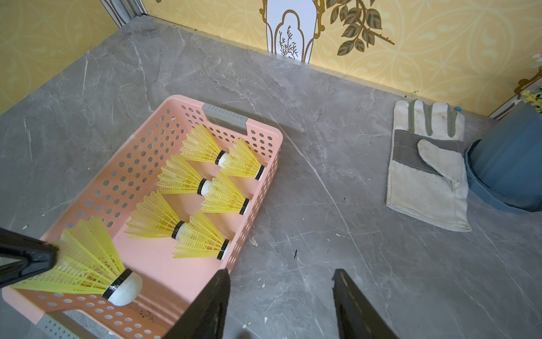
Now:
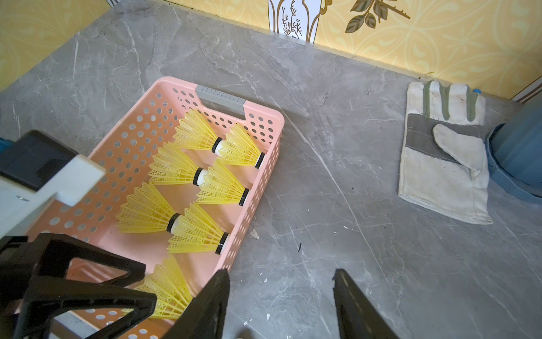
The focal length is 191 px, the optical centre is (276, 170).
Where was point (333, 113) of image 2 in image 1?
[326, 129]
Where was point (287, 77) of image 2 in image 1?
[284, 95]
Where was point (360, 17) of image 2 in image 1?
[350, 42]
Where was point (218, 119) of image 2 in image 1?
[221, 134]
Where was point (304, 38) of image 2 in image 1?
[300, 58]
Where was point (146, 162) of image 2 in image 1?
[154, 173]
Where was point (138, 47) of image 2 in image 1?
[145, 66]
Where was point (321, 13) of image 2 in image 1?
[315, 37]
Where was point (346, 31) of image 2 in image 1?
[338, 54]
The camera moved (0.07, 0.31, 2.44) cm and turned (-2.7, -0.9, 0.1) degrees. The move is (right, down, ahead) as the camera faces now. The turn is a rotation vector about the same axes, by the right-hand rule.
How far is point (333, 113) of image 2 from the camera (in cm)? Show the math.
Same point in image 1: (326, 129)
Lens distortion: small
With the camera's turn undone = (326, 129) rotated by (2.7, 0.9, -0.1) degrees = (330, 119)
Shift in y = 119 - 113 = 6 px, too small to triangulate
Depth by eye ≈ 36.9 cm
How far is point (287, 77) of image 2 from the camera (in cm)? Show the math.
Same point in image 1: (284, 95)
Lens distortion: small, but non-square pixels can throw off triangulation
Depth by eye ≈ 41.2 cm
